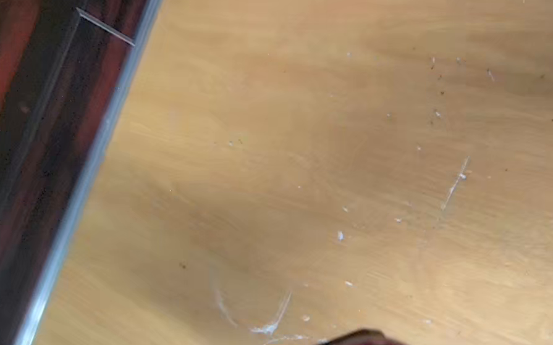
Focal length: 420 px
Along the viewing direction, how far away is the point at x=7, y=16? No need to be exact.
Roughly 0.59 metres.
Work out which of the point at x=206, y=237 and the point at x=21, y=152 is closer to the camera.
The point at x=206, y=237.
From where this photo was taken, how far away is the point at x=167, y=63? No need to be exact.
Roughly 0.54 metres.
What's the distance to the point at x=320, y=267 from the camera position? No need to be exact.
Roughly 0.35 metres.
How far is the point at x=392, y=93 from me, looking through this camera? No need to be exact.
Roughly 0.34 metres.
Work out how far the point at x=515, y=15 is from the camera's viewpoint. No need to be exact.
Roughly 0.29 metres.
